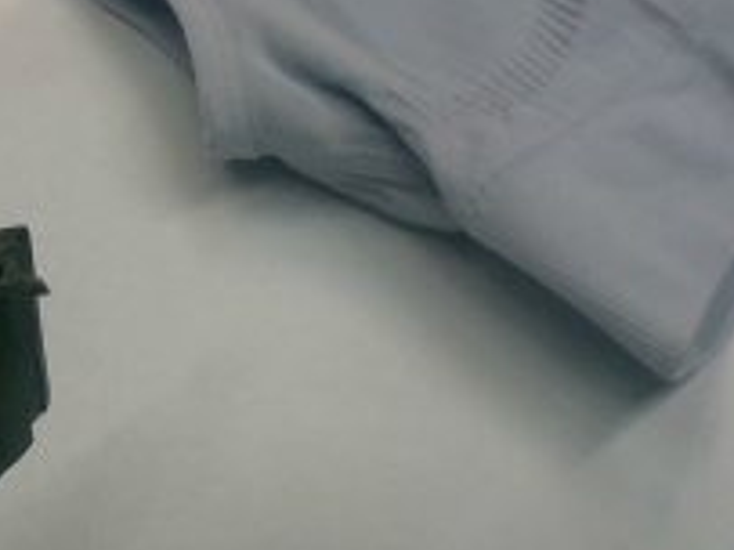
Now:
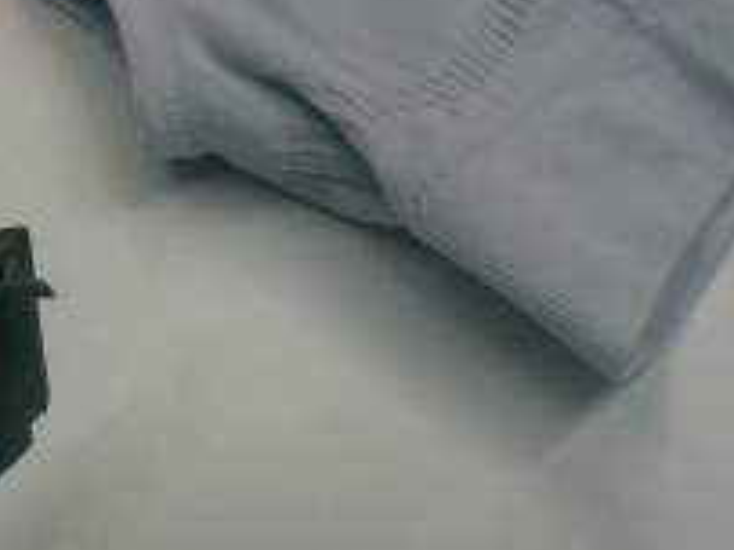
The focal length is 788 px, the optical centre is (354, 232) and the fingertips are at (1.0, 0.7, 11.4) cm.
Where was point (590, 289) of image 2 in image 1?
[644, 292]
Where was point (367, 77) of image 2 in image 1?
[424, 85]
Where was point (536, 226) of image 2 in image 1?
[592, 228]
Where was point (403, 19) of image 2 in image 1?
[458, 32]
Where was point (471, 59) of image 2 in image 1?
[525, 71]
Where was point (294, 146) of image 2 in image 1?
[354, 149]
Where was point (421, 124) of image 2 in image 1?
[477, 130]
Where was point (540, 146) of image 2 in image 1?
[593, 154]
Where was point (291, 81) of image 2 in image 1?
[351, 86]
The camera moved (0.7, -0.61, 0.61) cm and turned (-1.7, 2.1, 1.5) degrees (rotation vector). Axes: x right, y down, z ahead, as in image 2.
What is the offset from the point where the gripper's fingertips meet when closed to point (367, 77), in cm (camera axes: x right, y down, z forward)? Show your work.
Match in image 1: (424, 85)
Lens distortion: small
Without the rotation = (424, 85) rotated by (1.7, -2.1, -1.5) degrees = (391, 60)
Parallax in x = 391 - 367 = 24 px
Pixels from centre = 391 - 354 = 37 px
Depth = (focal length * move right - pixels from centre * move ahead) / parallax = (788 * 0.7 - 37 * 0.61) / 24 = (551.6 - 22.57) / 24 = 529.03 / 24 = 22.0 cm
Right of the camera = (x - centre x) * depth / focal length = (367 - 354) * 22.0 / 788 = 0.4 cm
Down from the camera = (y - centre y) * depth / focal length = (77 - 232) * 22.0 / 788 = -4.3 cm
From the fingertips = (right, down, depth) - fingertips = (0.4, -4.3, 22.0) - (1.0, 0.7, 11.4) = (-0.6, -5.0, 10.6) cm
Between the fingers? no
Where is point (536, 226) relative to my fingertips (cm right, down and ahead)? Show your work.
Match in image 1: (592, 228)
Lens distortion: small
Without the rotation = (592, 228) rotated by (1.7, -2.1, -1.5) degrees = (560, 199)
Parallax in y = 199 - 226 = -27 px
Pixels from centre = 199 - 232 = -33 px
Depth = (focal length * move down - pixels from centre * move ahead) / parallax = (788 * (-0.61) - (-33) * 0.61) / (-27) = (-480.68 - (-20.13)) / (-27) = -460.55 / (-27) = 17.1 cm
Right of the camera = (x - centre x) * depth / focal length = (536 - 354) * 17.1 / 788 = 3.9 cm
Down from the camera = (y - centre y) * depth / focal length = (226 - 232) * 17.1 / 788 = -0.1 cm
From the fingertips = (right, down, depth) - fingertips = (3.9, -0.1, 17.1) - (1.0, 0.7, 11.4) = (2.9, -0.8, 5.7) cm
Between the fingers? no
